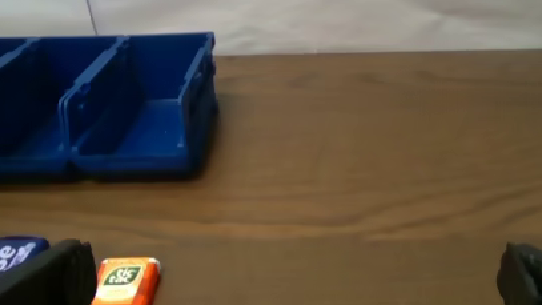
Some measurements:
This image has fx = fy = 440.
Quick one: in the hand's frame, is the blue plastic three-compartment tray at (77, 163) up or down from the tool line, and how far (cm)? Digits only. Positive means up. -13.9
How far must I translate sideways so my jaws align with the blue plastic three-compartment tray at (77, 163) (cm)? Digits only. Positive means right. -19.4
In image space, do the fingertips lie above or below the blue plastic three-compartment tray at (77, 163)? below
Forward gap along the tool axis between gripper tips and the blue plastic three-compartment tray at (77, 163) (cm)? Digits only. 22.6
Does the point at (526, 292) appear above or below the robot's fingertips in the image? below
